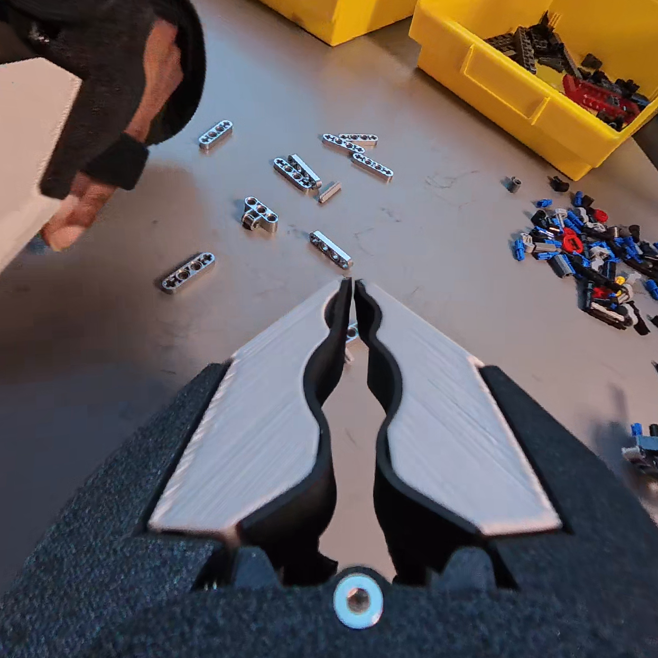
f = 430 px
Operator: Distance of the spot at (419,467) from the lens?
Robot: It's 7.2 cm away.
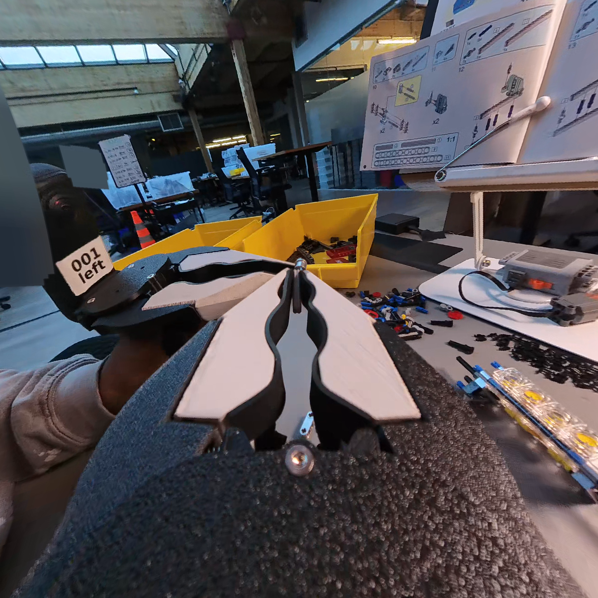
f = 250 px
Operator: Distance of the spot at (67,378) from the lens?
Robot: It's 23.5 cm away.
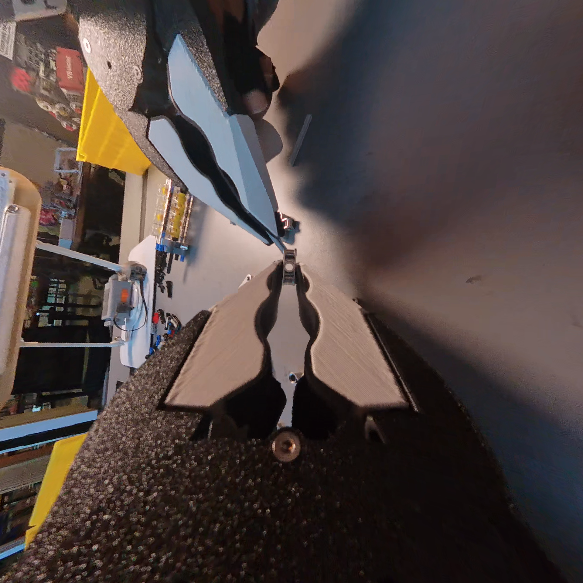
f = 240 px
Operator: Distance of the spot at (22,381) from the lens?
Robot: It's 163.0 cm away.
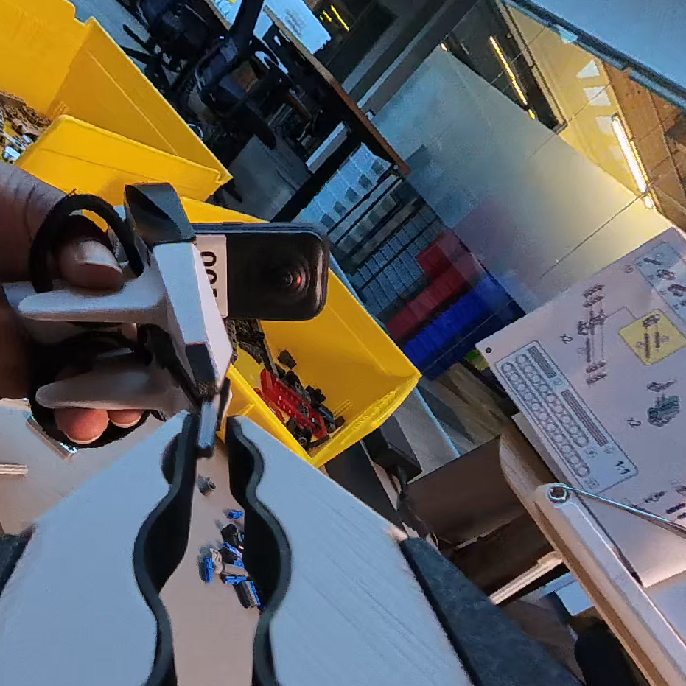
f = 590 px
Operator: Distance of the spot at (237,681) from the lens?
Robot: It's 27.6 cm away.
